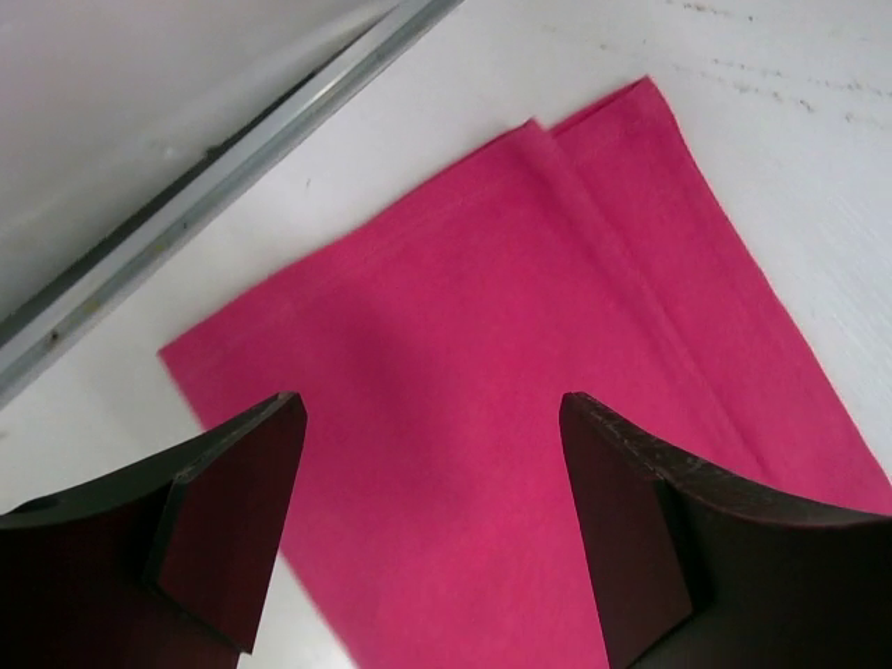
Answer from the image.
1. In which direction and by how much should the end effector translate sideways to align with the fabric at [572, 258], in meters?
0.062 meters right
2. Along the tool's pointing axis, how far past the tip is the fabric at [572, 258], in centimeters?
10.4 centimeters
